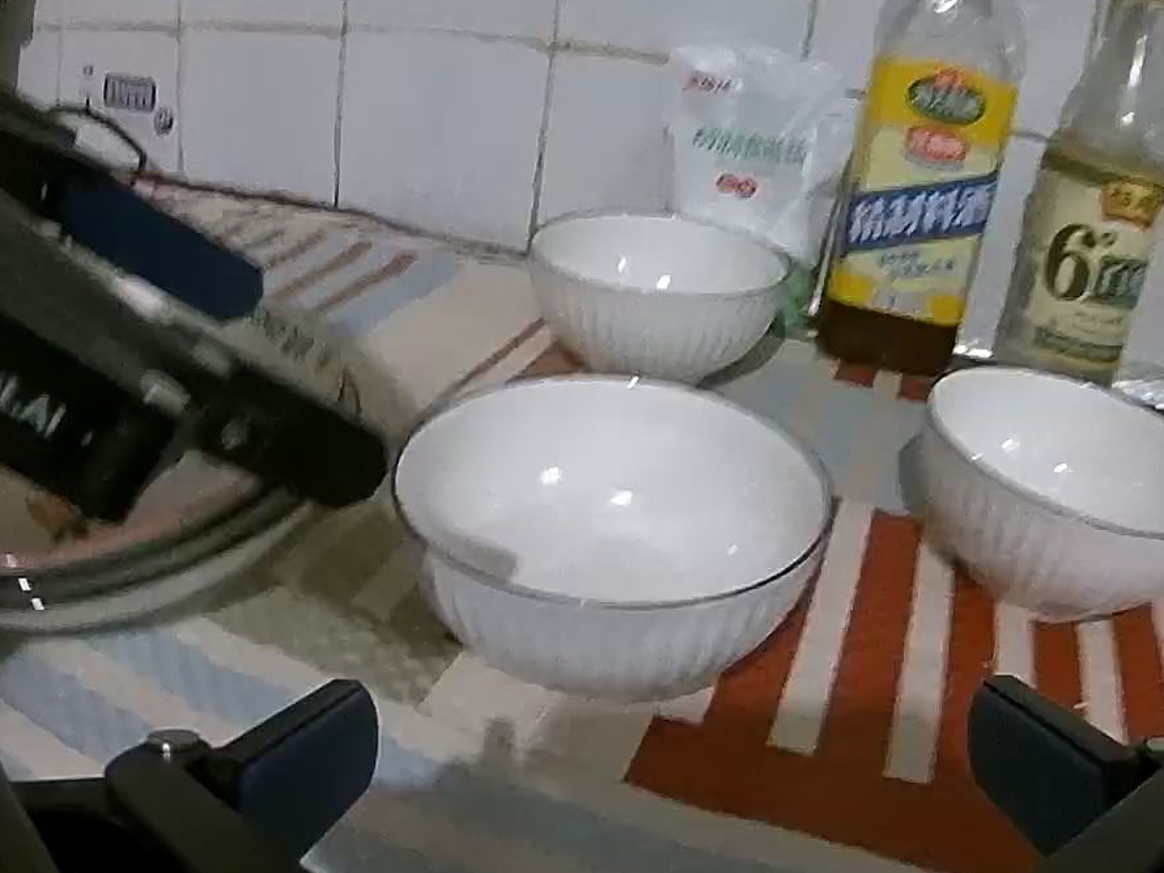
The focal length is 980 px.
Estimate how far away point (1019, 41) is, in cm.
42.8
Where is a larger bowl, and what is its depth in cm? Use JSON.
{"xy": [614, 534], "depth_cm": 32.1}
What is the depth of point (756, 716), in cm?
27.9
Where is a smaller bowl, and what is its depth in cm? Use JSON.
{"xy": [657, 322], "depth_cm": 40.3}
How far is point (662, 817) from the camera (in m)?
0.241
